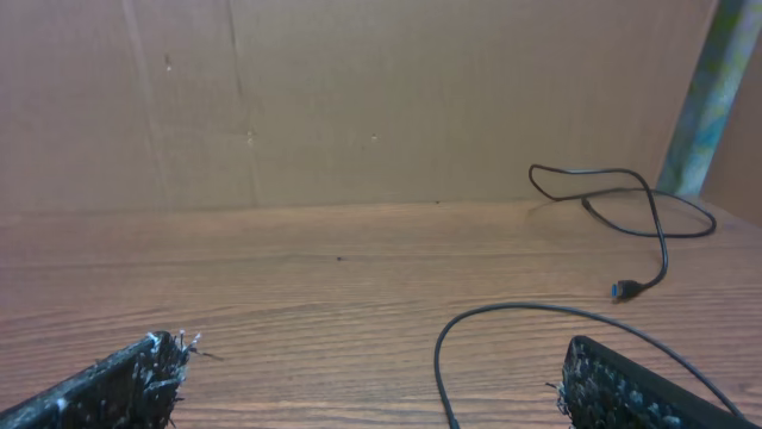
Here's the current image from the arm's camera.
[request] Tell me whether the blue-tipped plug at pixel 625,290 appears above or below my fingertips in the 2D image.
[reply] Above.
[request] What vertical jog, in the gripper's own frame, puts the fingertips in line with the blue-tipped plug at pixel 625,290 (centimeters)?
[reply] Down 17.1 cm.
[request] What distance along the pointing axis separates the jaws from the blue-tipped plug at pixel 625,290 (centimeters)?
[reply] 26.3 cm.
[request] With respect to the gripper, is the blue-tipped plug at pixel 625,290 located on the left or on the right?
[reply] Right.
